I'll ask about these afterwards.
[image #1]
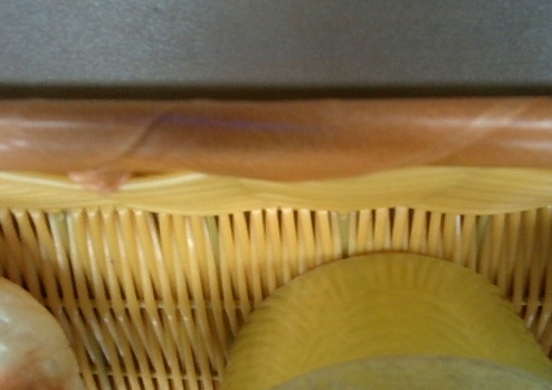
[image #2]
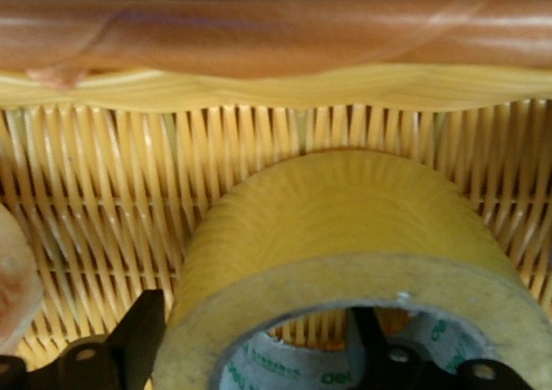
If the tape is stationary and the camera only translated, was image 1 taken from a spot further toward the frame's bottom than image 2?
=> no
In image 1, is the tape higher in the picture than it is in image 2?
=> no
